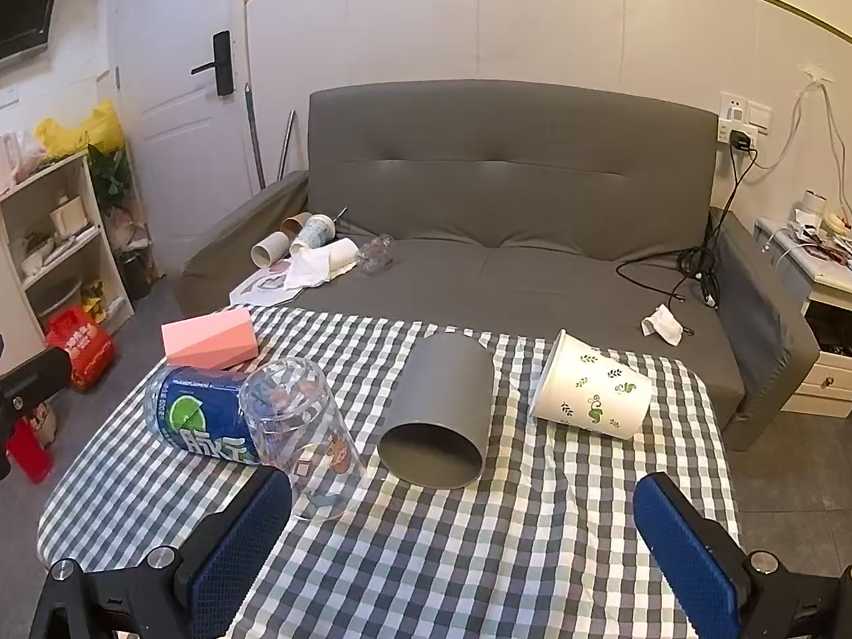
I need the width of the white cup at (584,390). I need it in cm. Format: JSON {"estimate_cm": 5.6}
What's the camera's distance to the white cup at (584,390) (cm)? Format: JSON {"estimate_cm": 28.3}
